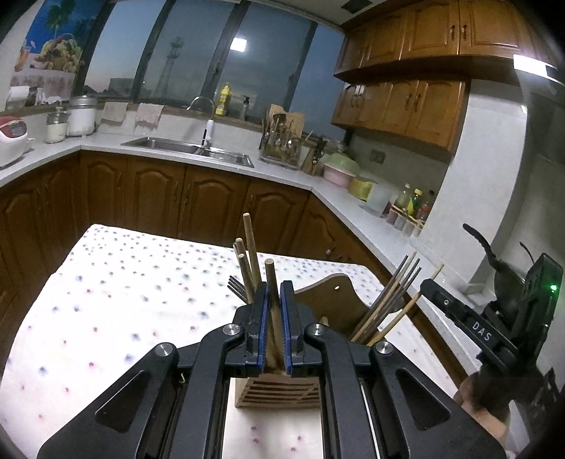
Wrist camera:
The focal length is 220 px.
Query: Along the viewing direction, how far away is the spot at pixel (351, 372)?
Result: 5.9 cm.
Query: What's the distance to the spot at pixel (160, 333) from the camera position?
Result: 25.8 cm.
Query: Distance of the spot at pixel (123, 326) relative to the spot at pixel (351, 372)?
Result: 32.2 cm.
